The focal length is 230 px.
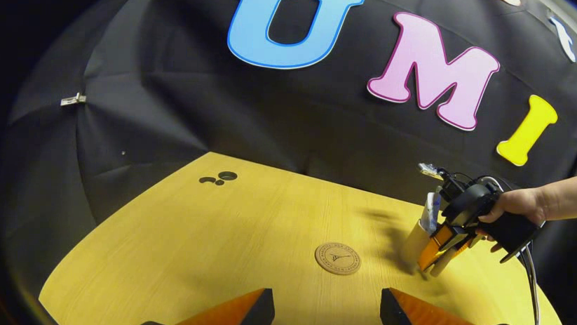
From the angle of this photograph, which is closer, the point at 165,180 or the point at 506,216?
the point at 506,216

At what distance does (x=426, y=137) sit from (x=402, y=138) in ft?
0.254

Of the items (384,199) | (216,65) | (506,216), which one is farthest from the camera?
(384,199)

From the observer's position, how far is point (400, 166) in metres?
0.620

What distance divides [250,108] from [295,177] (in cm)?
26.5

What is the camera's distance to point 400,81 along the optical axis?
0.501 metres

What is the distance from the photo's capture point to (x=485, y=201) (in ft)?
0.749

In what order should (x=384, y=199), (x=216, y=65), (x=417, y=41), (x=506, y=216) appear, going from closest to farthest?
(x=506, y=216) < (x=417, y=41) < (x=216, y=65) < (x=384, y=199)

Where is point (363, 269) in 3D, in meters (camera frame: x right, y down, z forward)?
(0.131, 0.219, 0.348)

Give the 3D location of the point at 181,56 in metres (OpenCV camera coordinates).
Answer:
(-0.321, -0.354, 0.530)

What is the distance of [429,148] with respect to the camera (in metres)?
0.573

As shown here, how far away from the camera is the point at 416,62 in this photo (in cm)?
46.7

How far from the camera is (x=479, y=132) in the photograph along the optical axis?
0.506 meters

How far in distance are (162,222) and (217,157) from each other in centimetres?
36.4

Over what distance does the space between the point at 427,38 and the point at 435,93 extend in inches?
7.09

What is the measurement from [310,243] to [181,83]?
1.949ft

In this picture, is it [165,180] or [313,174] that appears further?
[313,174]

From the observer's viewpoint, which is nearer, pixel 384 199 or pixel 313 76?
pixel 313 76

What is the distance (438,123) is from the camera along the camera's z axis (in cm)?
53.3

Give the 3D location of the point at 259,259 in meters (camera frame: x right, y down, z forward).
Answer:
(-0.055, 0.181, 0.345)

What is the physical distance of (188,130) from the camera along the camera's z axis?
64.6 centimetres

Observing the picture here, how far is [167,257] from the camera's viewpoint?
0.301 metres

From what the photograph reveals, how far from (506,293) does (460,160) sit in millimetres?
487
